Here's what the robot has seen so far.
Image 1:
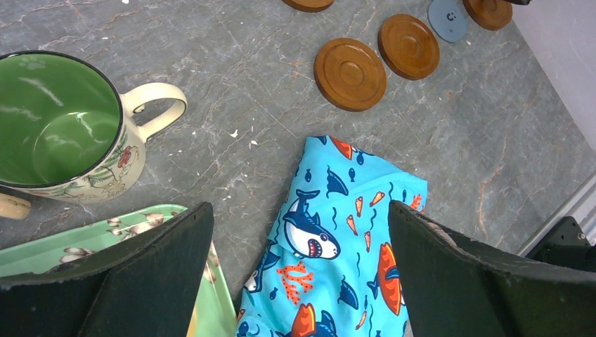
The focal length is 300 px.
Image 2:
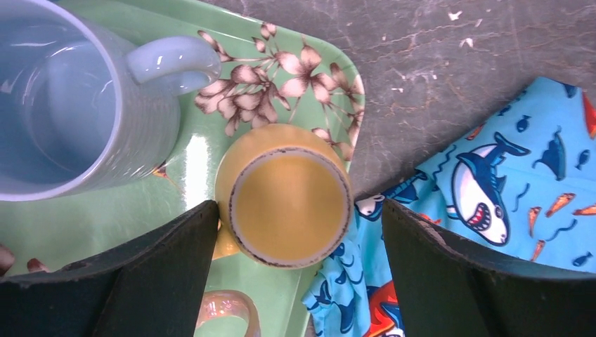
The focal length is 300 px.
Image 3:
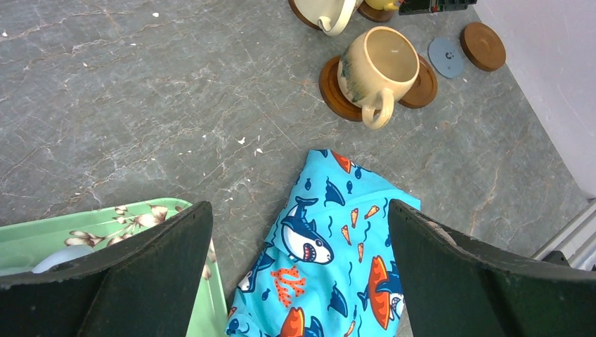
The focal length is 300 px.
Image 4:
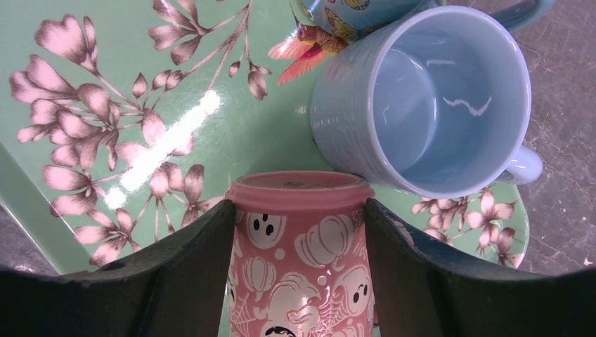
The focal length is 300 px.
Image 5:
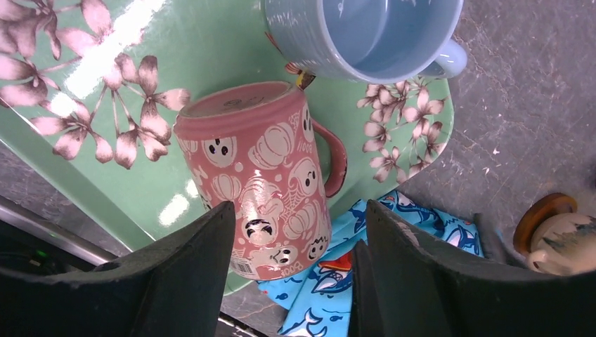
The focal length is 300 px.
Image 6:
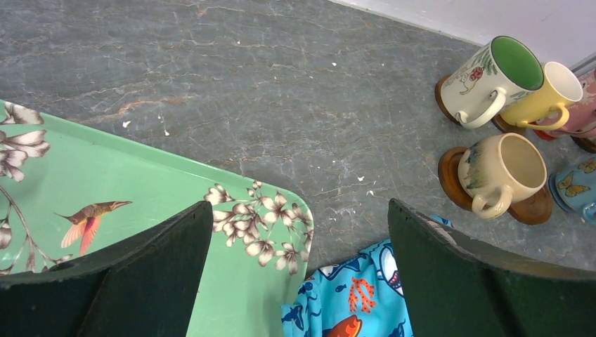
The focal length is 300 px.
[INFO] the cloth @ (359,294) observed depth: 0.349 m
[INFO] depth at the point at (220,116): 0.408 m
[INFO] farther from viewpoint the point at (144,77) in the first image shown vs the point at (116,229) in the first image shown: The point at (144,77) in the first image shown
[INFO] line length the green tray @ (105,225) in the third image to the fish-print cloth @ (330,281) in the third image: 0.241 m
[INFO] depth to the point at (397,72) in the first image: 0.461 m
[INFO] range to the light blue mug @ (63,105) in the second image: 0.202 m
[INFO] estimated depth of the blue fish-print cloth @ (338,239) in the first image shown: 0.326 m
